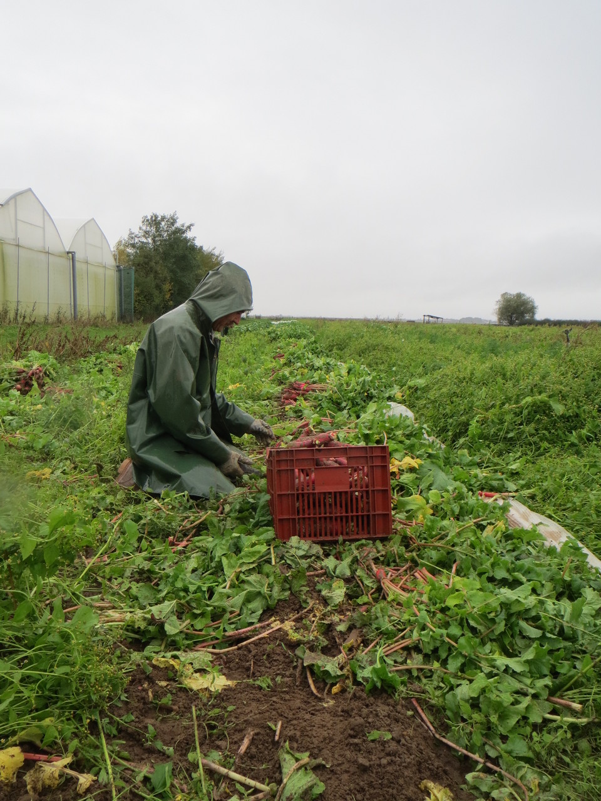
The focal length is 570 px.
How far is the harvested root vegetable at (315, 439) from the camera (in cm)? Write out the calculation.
Opposite edges: (289, 442), (336, 438)
Actual size: about 33.1 cm
Apparent size = sqrt((336 - 289)^2 + (442 - 438)^2) = 47 px
Distance from the camera = focal length * actual size / apparent size = 570 * 33.1 / 47 = 401.4 cm
